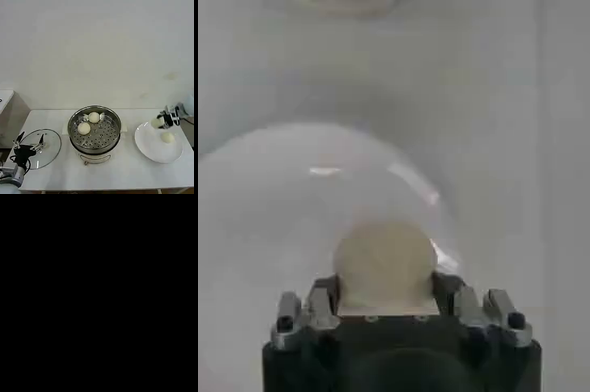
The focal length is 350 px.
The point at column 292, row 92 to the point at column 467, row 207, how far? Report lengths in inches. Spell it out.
eight inches
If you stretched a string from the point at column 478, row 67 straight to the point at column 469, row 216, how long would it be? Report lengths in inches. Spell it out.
six inches
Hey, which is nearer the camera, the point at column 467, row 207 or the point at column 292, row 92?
the point at column 292, row 92
